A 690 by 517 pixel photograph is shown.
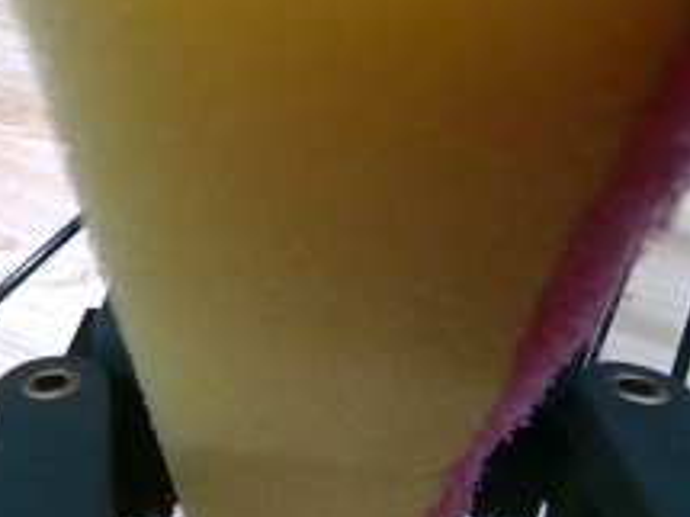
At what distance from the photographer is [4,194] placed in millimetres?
251

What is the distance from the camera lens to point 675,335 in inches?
8.98

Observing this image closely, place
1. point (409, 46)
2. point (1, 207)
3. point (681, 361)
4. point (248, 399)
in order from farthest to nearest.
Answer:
point (1, 207), point (681, 361), point (248, 399), point (409, 46)

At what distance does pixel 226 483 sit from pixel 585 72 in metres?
0.049

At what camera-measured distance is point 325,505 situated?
70mm

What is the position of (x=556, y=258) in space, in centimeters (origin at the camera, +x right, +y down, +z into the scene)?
(1.3, 0.0, 4.6)

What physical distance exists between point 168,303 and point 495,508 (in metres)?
0.058

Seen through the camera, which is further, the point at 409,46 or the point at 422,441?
the point at 422,441

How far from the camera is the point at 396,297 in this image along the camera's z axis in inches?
1.88

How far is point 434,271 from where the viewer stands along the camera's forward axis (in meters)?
0.046

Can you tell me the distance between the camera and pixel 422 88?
0.120ft

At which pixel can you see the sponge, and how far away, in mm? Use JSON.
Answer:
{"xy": [370, 187], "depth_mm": 41}

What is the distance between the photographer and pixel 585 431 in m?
0.075

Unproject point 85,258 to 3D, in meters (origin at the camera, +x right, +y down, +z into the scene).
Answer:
(-0.091, 0.000, 0.234)

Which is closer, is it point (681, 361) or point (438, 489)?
point (438, 489)

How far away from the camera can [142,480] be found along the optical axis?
0.076m

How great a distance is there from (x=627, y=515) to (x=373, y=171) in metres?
0.043
